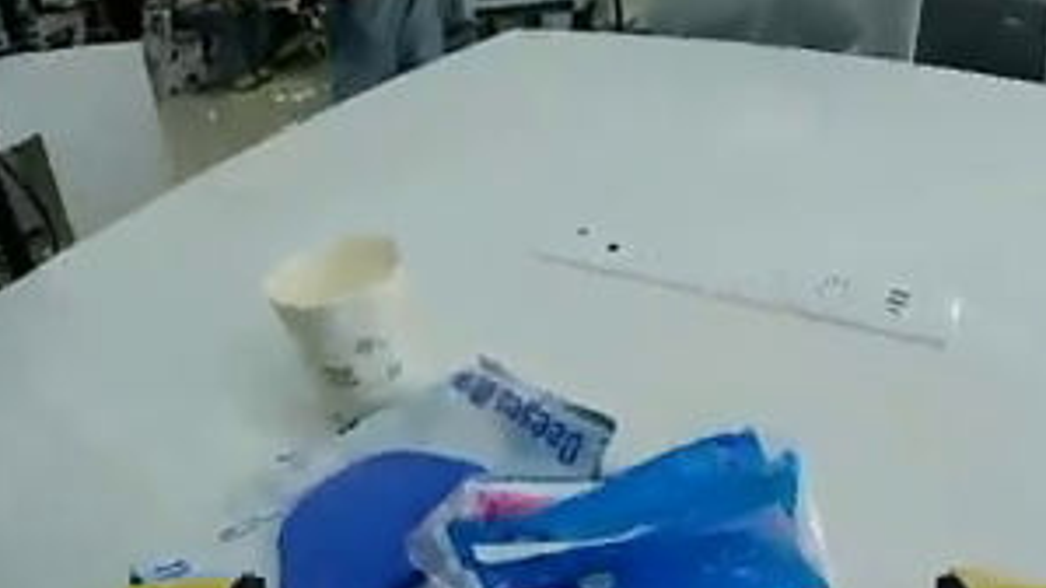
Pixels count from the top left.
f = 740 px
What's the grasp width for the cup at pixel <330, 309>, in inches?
2.5in
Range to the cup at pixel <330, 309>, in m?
0.353m
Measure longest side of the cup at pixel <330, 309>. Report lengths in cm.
9.3cm
